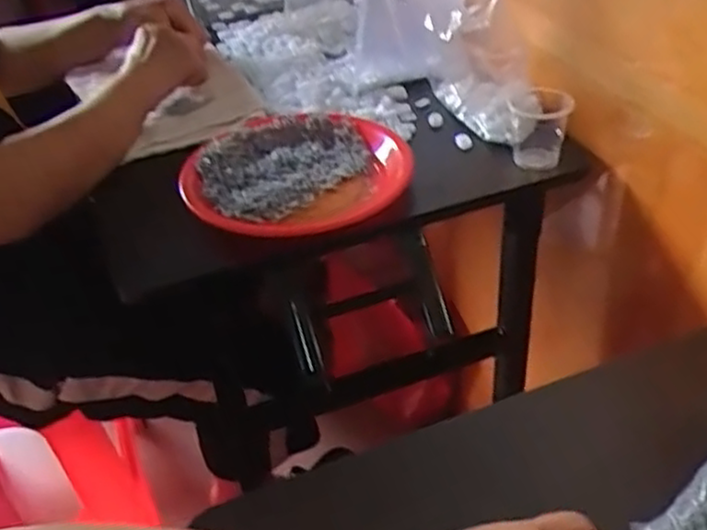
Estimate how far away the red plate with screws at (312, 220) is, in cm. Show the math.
Edges: (186, 207), (412, 151)
Physical size ≈ 24.1 cm
Size in pixels = √((412 - 186)² + (207 - 151)²) = 233 px
Focal length ≈ 740 px
Depth = focal length · physical size / size in pixels = 740 · 24.1 / 233 = 76.5 cm
